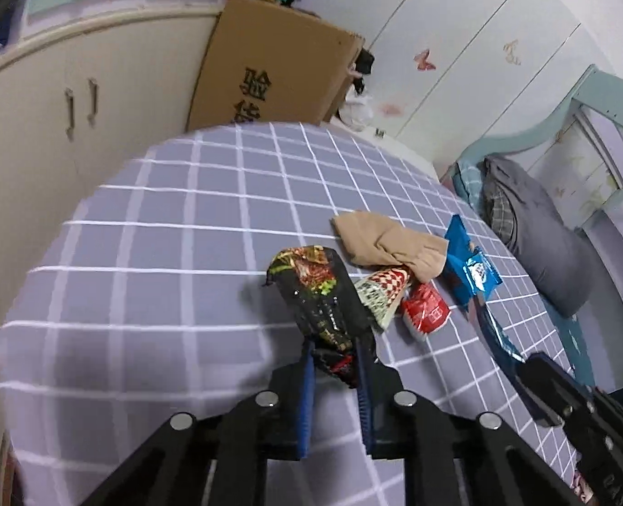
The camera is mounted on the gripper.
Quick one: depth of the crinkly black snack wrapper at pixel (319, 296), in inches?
Depth: 4.7in.
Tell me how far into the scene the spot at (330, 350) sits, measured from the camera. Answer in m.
That's 0.108m.
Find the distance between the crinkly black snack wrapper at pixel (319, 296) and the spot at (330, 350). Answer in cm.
Roughly 2.4cm in a straight line.
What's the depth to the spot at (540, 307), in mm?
Maybe 303mm.
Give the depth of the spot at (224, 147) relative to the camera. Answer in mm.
About 224mm from the camera.
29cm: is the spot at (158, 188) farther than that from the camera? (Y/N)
N
